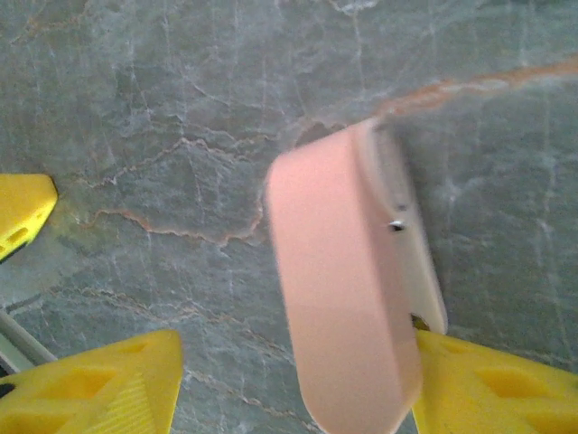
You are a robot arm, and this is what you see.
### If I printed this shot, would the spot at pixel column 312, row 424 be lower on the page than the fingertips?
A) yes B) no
A)

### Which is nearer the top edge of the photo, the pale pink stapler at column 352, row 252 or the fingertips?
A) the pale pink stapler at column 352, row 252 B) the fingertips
A)

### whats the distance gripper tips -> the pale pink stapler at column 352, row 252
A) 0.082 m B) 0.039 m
B)

